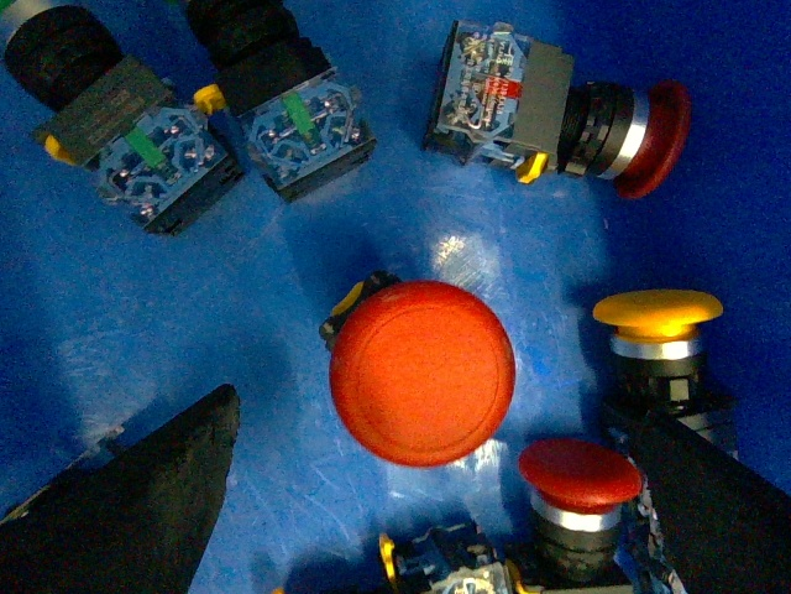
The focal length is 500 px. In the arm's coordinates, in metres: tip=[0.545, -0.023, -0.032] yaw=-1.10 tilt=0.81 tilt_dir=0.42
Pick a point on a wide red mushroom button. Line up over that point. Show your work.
Wide red mushroom button: at (422, 371)
Going straight down, the gripper lands at: (437, 406)
Error right in the picture ~ -0.004 m
Error up in the picture ~ 0.006 m
Picture right, in the arm's axes = (cos(yaw), sin(yaw)) = (cos(-1.10), sin(-1.10)) = (0.454, -0.891)
Picture up, in the arm's axes = (-sin(yaw), cos(yaw)) = (0.891, 0.454)
Move = error right * picture right + error up * picture up = -0.004 * (0.454, -0.891) + 0.006 * (0.891, 0.454) = (0.004, 0.006) m
Target = tip + move = (0.545, -0.023) + (0.004, 0.006) = (0.549, -0.017) m
Length of the move = sqrt(0.004**2 + 0.006**2) = 0.007 m
Lined up already (within 0.02 m)? 0.007 < 0.02, so yes
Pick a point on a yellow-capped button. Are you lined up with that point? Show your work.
Yellow-capped button: at (656, 316)
Going straight down, the gripper lands at: (437, 406)
Error right in the picture ~ 0.074 m
Error up in the picture ~ 0.032 m
Picture right, in the arm's axes = (cos(yaw), sin(yaw)) = (cos(-1.10), sin(-1.10)) = (0.454, -0.891)
Picture up, in the arm's axes = (-sin(yaw), cos(yaw)) = (0.891, 0.454)
Move = error right * picture right + error up * picture up = 0.074 * (0.454, -0.891) + 0.032 * (0.891, 0.454) = (0.062, -0.051) m
Target = tip + move = (0.545, -0.023) + (0.062, -0.051) = (0.607, -0.074) m
Length of the move = sqrt(0.062**2 + (-0.051)**2) = 0.080 m
Lined up (within 0.02 m)? 0.080 >= 0.02, so no
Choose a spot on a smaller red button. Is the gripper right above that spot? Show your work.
Smaller red button: at (579, 477)
Going straight down, the gripper lands at: (437, 406)
Error right in the picture ~ 0.052 m
Error up in the picture ~ -0.016 m
Picture right, in the arm's axes = (cos(yaw), sin(yaw)) = (cos(-1.10), sin(-1.10)) = (0.454, -0.891)
Picture up, in the arm's axes = (-sin(yaw), cos(yaw)) = (0.891, 0.454)
Move = error right * picture right + error up * picture up = 0.052 * (0.454, -0.891) + (-0.016) * (0.891, 0.454) = (0.009, -0.054) m
Target = tip + move = (0.545, -0.023) + (0.009, -0.054) = (0.554, -0.077) m
Length of the move = sqrt(0.009**2 + (-0.054)**2) = 0.055 m
Lined up (within 0.02 m)? 0.055 >= 0.02, so no
